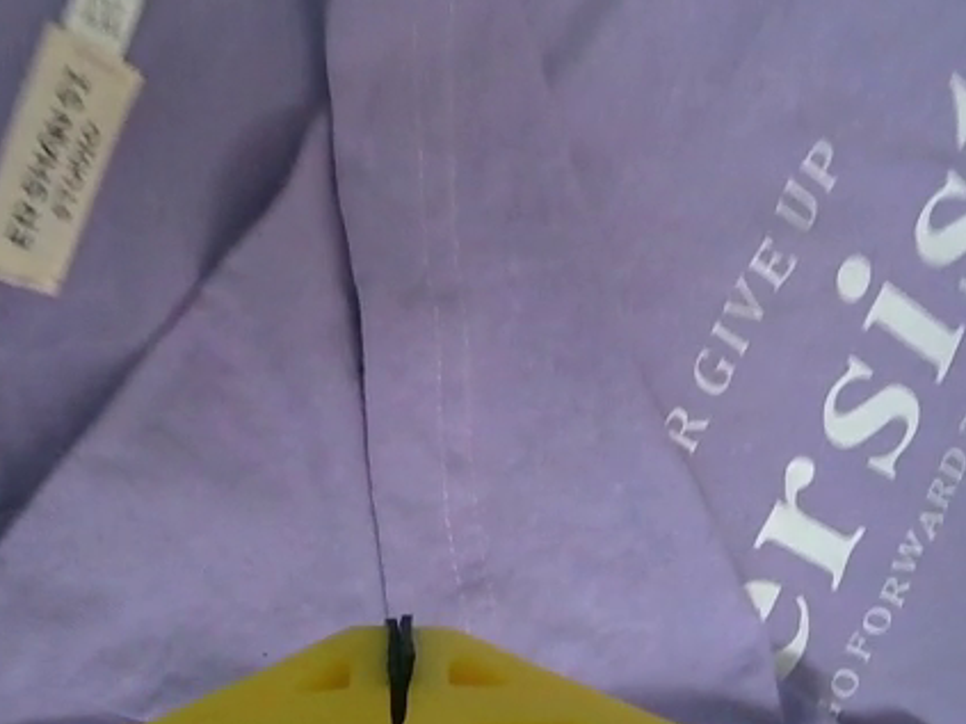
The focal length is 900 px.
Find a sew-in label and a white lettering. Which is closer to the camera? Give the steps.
Sew-in label: at (58, 179), depth: about 14.7 cm
White lettering: at (891, 396), depth: about 21.9 cm
Comparison: 14.7 < 21.9
Closer: sew-in label
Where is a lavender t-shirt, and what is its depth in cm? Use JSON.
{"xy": [615, 138], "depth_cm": 18.1}
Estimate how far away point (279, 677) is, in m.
0.08
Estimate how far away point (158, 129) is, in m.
0.15
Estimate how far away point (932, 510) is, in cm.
23.1
